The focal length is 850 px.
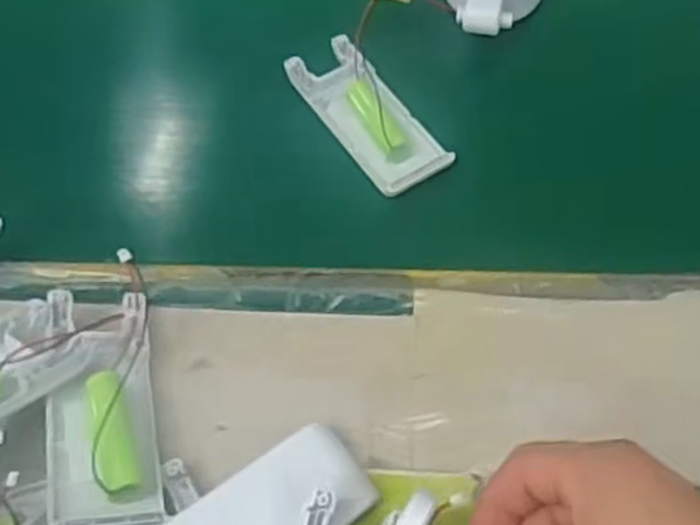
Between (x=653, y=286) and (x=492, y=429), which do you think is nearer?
(x=492, y=429)

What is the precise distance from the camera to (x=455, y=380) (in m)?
0.352

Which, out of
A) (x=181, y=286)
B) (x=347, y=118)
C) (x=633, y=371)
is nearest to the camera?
(x=633, y=371)

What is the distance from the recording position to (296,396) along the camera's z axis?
35.8 cm

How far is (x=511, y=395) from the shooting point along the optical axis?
34.6 cm

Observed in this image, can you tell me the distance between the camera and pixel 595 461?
0.838 ft

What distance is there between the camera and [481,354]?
1.167 ft

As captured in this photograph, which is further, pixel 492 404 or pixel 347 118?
pixel 347 118

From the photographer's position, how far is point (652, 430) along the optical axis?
33.3cm

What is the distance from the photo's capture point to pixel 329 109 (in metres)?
0.450

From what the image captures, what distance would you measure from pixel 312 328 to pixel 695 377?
0.528ft

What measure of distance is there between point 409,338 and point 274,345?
5.7 cm

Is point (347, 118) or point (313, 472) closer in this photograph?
point (313, 472)

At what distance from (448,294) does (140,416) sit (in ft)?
0.442

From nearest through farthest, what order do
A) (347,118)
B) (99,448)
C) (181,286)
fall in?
(99,448)
(181,286)
(347,118)

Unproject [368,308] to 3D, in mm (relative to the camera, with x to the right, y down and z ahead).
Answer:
(9, 20, 372)

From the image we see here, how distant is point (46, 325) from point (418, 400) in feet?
0.497

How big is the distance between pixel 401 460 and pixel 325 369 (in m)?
0.051

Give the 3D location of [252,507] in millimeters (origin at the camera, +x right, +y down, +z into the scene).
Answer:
(-33, 85, 307)

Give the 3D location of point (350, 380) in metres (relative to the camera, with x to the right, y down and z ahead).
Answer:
(0.001, 0.048, 0.358)

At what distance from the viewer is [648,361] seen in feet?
1.146

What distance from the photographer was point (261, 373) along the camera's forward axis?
14.30 inches

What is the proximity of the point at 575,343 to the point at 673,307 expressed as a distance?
0.160ft
